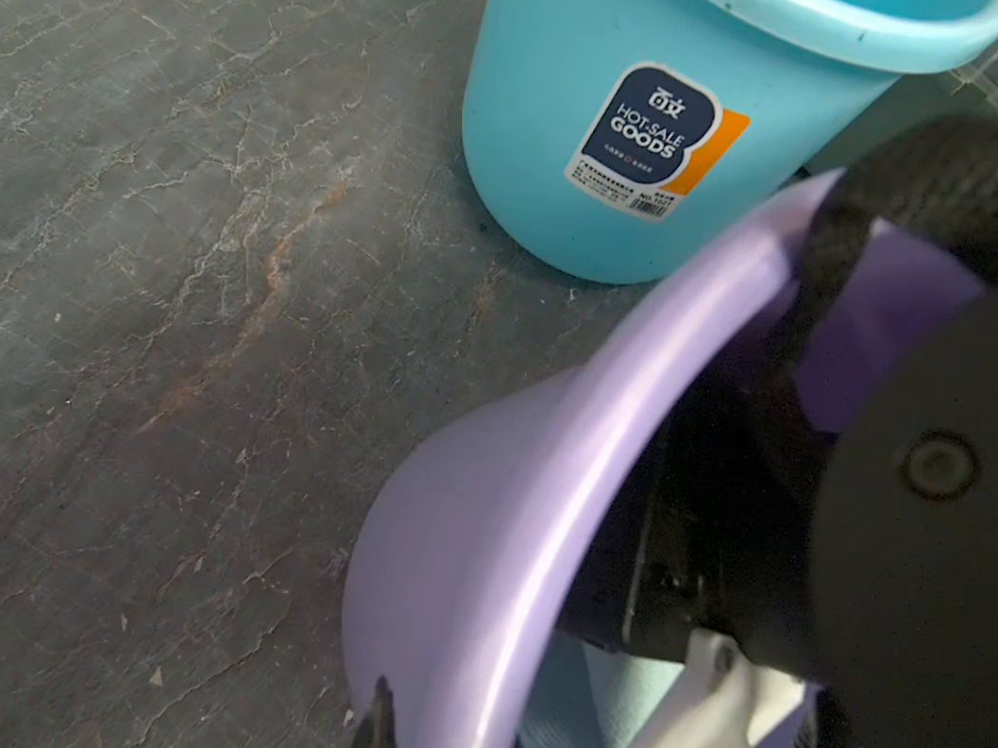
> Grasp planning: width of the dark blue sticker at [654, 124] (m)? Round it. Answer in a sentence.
A gripper closing on the dark blue sticker at [654, 124] needs an opening of about 0.04 metres.
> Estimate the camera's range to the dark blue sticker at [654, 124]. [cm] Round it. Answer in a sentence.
The range from the camera to the dark blue sticker at [654, 124] is 26 centimetres.
